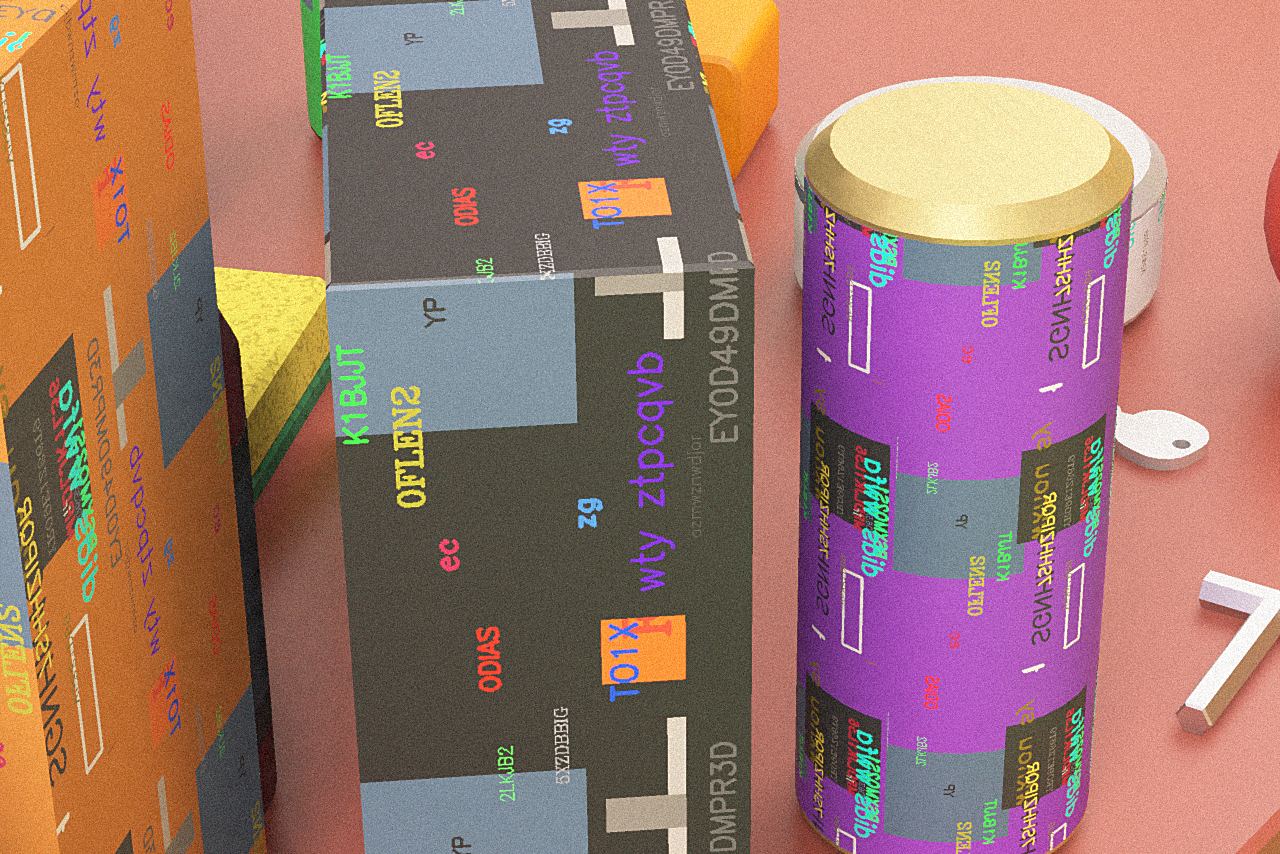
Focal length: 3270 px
**Depth estimate for the can located at [956, 466], please.**
Roughly 52.7 centimetres

**How much further from the camera does the key located at [1160, 439] appear to be than the surface at [94, 12]?**
Roughly 26.5 centimetres

**what is distance of the surface at [166, 497] to the camera**
Roughly 48.0 centimetres

**From the viewpoint of this shot, is the surface at [381, 505] under 100 centimetres away?**
Yep

**Does the surface at [336, 498] or the surface at [923, 652] sit farther from the camera?**
The surface at [336, 498]

**Can you measure the can located at [956, 466] to the surface at [94, 12]?**
Roughly 16.7 centimetres

**Estimate the camera's range to the surface at [924, 478].**
Roughly 52.9 centimetres

